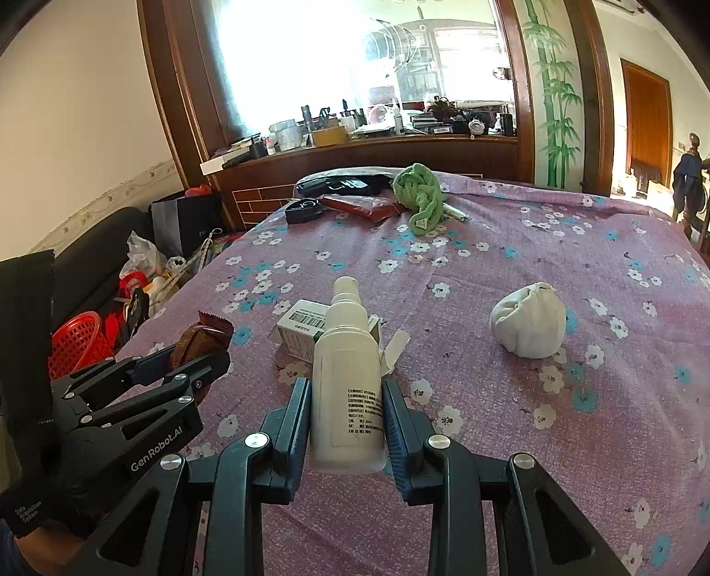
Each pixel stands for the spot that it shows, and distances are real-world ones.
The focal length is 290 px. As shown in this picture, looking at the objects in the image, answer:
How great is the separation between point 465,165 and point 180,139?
1345mm

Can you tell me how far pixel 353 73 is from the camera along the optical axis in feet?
2.532

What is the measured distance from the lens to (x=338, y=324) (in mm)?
130

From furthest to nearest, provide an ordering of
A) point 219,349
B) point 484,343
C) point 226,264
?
point 226,264, point 484,343, point 219,349

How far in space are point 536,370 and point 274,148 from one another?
103.2 cm

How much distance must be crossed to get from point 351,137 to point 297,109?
0.355 meters

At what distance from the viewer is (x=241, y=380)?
21.9cm

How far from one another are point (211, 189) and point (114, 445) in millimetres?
1329

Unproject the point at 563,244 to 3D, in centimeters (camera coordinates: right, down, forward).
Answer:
(28.4, -6.7, 31.1)

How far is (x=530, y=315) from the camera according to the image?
0.169 m

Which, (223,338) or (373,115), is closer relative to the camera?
(223,338)

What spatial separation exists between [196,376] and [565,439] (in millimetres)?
236

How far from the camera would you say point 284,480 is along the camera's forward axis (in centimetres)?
6.3

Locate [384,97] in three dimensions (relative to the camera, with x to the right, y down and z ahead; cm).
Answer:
(10.0, -62.6, 78.4)

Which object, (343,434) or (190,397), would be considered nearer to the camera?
(343,434)

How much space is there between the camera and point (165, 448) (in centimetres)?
8.9

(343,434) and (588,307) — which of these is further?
(588,307)

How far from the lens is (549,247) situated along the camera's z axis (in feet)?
1.008

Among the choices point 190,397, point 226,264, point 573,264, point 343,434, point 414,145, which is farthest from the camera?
point 414,145

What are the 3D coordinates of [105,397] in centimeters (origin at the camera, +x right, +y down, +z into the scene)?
(-16.1, 6.6, 12.1)

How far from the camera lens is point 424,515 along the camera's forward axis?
11.5cm

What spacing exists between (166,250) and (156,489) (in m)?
1.281

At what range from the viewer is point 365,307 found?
27.2 cm
